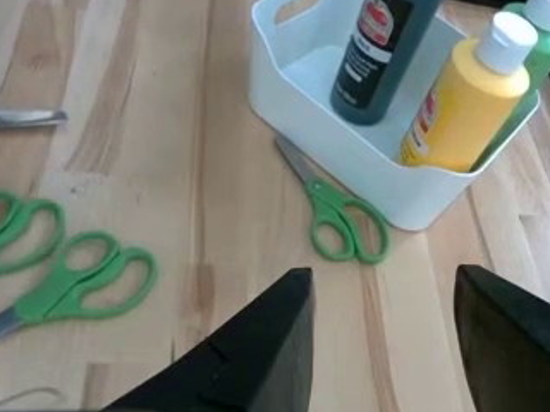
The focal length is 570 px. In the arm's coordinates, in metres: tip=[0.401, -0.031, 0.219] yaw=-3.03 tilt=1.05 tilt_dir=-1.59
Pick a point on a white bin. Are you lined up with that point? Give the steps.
White bin: at (310, 24)
Where the gripper would land if lowered vertically: below the image
Offset right in the image ≈ 0.002 m
Offset up in the image ≈ 0.354 m
Image right, in the arm's axes = (cos(yaw), sin(yaw)) = (cos(-3.03), sin(-3.03)) = (-0.994, -0.111)
Image up, in the arm's axes = (-sin(yaw), cos(yaw)) = (0.111, -0.994)
Move = offset right × image right + offset up × image up = 0.002 × (-0.994, -0.111) + 0.354 × (0.111, -0.994) = (0.037, -0.352) m
New position = tip + move = (0.401, -0.031) + (0.037, -0.352) = (0.438, -0.383) m
Length of the move = √(0.037² + (-0.352)²) = 0.354 m
Lined up (within 0.02 m)? 0.354 ≥ 0.02, so no
